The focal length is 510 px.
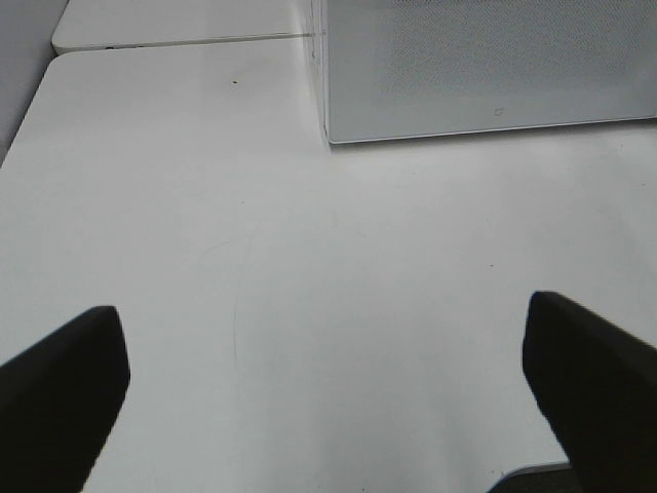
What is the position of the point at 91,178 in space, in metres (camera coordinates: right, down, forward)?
(-0.241, -0.047, 0.524)

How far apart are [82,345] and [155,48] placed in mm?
672

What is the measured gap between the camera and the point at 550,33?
461mm

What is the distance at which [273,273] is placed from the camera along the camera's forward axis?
43.6 centimetres

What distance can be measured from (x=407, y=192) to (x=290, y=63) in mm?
274

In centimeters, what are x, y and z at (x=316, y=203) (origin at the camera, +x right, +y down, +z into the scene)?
(-1.0, -1.9, 49.1)

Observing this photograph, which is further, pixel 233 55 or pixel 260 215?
pixel 233 55

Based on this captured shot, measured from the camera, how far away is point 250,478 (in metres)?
0.33

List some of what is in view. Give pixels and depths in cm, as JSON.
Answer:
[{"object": "worktop", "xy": [309, 258], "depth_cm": 44.6}]

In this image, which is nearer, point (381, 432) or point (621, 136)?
point (381, 432)

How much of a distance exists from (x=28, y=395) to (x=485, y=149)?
1.673 ft

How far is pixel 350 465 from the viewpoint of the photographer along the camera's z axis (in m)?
0.33

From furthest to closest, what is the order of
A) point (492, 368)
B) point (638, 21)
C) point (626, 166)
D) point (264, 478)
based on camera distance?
point (626, 166) → point (638, 21) → point (492, 368) → point (264, 478)

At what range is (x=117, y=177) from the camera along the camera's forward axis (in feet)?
1.72

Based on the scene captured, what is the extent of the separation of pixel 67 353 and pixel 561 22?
484mm

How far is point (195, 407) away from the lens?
14.15 inches

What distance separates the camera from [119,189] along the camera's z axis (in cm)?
51.2

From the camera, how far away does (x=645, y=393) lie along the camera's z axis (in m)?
0.08
